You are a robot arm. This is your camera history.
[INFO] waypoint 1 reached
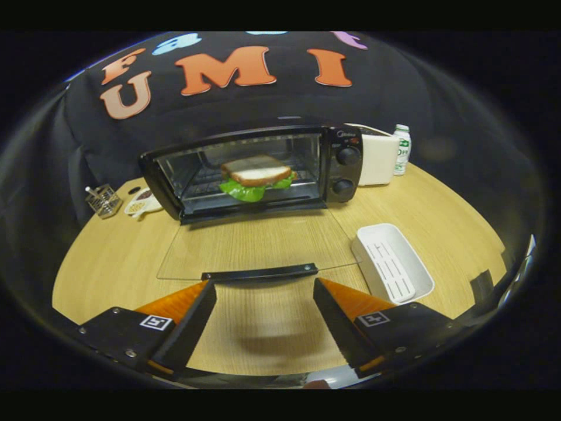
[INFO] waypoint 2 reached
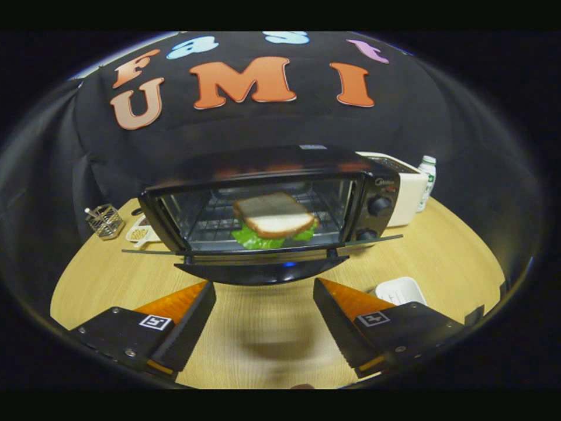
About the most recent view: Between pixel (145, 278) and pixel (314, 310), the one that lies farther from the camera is pixel (145, 278).
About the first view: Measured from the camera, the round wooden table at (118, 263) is 296 millimetres away.
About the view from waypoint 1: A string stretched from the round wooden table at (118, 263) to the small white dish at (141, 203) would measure 249 millimetres.
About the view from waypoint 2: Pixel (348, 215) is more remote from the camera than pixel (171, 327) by 202 millimetres.
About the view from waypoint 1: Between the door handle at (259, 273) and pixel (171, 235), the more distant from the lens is pixel (171, 235).
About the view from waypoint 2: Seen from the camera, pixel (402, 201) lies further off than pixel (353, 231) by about 59 millimetres.
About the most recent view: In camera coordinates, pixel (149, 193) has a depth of 226 millimetres.
